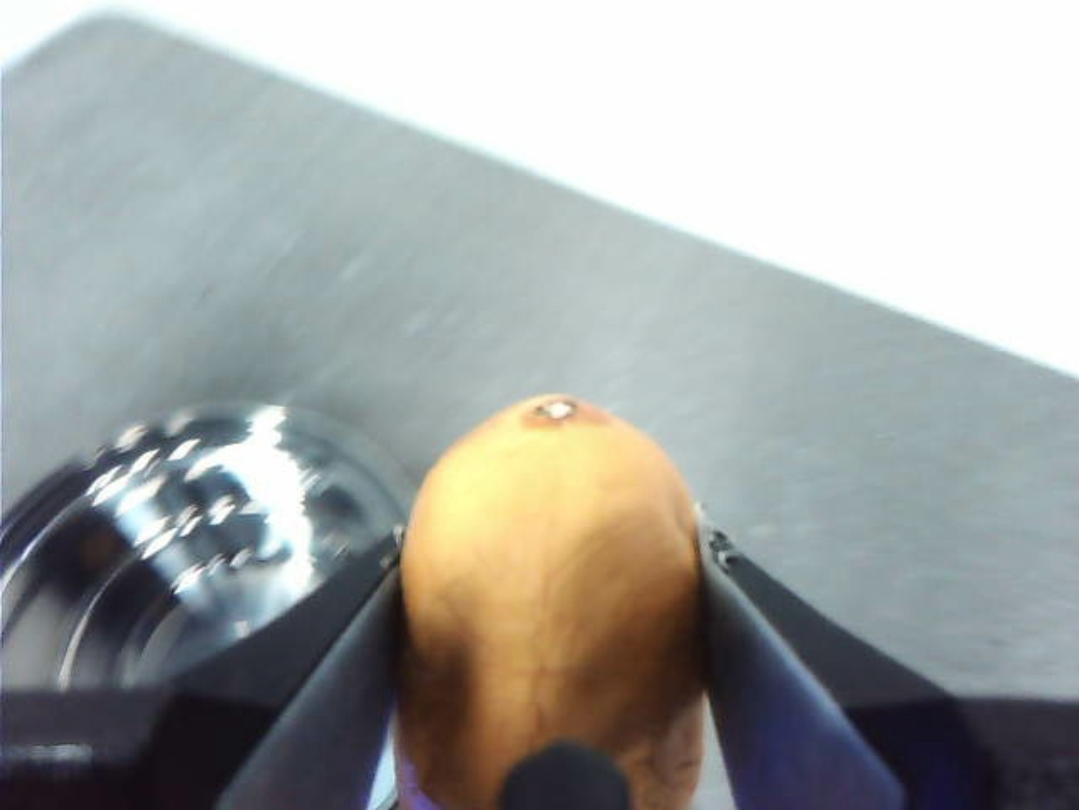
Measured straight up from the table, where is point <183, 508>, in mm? 96 mm.
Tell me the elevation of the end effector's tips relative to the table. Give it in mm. 407 mm.
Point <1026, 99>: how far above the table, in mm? 225 mm.
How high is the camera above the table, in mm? 534 mm.
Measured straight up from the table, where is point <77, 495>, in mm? 146 mm.
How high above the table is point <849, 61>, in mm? 204 mm.
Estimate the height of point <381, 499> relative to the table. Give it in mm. 130 mm.
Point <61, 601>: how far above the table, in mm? 99 mm.
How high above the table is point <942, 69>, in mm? 222 mm.
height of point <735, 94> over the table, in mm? 145 mm.
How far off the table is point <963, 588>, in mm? 0 mm.
